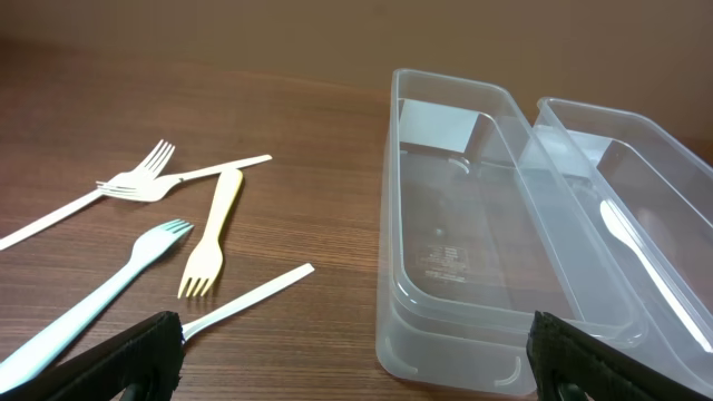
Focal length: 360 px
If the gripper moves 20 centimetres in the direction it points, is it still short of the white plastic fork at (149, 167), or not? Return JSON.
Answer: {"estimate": true}
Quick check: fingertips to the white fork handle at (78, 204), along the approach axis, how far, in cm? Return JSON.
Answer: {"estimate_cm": 20.7}
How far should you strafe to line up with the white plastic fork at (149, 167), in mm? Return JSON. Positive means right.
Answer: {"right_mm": -206}
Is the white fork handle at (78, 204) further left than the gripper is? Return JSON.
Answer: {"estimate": true}
